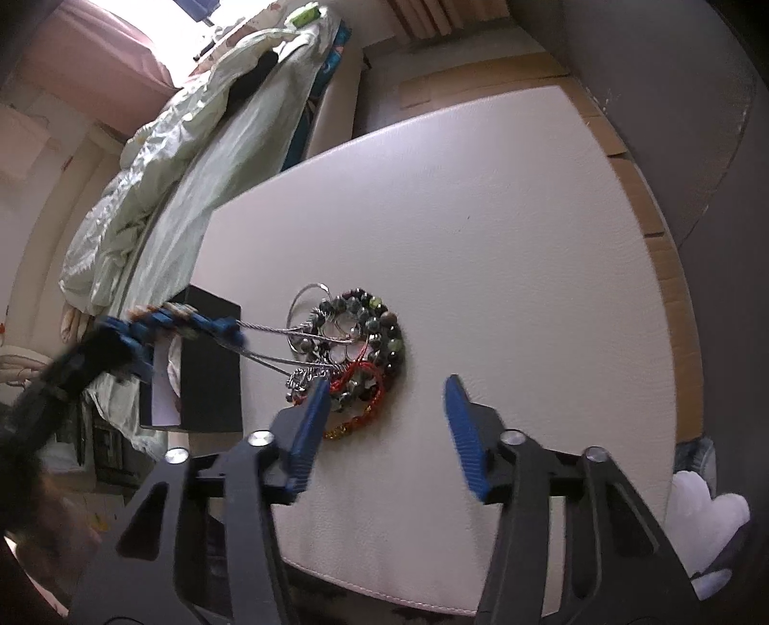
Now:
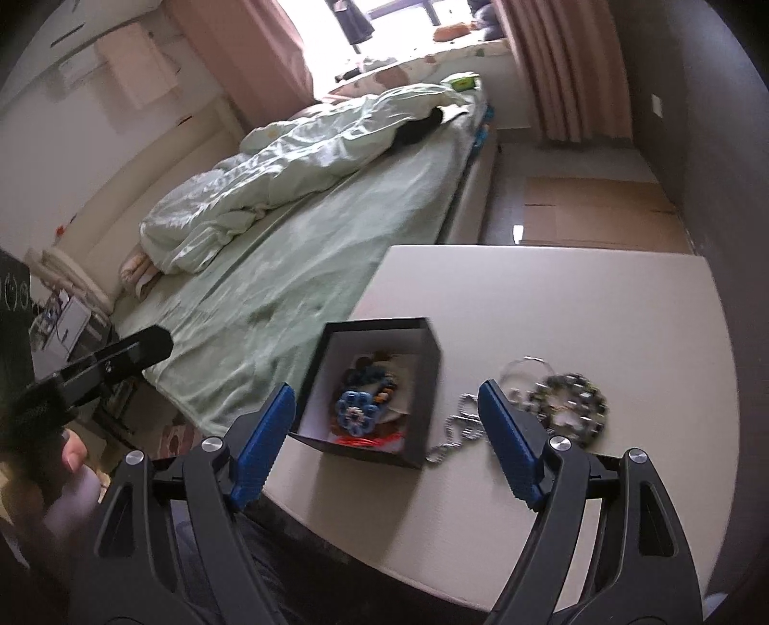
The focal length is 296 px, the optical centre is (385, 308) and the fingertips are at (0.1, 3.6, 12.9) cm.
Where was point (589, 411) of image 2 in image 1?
[382, 339]
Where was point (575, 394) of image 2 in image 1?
[361, 320]
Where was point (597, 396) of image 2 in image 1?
[385, 316]
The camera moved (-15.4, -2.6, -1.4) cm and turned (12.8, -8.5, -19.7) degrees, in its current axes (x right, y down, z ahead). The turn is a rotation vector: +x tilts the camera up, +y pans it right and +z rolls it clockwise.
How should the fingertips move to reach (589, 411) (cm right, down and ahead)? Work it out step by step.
Same point in image 1: (382, 339)
Lens distortion: too large to triangulate
Depth ≈ 18.1 cm
Right of the camera ≈ 16.1 cm
Down from the camera ≈ 8.1 cm
From the fingertips = (right, down, depth) − fingertips = (16.1, 8.1, 18.1) − (0.1, 3.6, 12.9) = (16.0, 4.5, 5.2) cm
Between the fingers? no
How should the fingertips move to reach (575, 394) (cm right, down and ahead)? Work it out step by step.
Same point in image 1: (361, 320)
Lens distortion: too large to triangulate
Depth ≈ 19.7 cm
Right of the camera ≈ 15.5 cm
Down from the camera ≈ 7.0 cm
From the fingertips = (right, down, depth) − fingertips = (15.5, 7.0, 19.7) − (0.1, 3.6, 12.9) = (15.4, 3.4, 6.8) cm
Between the fingers? no
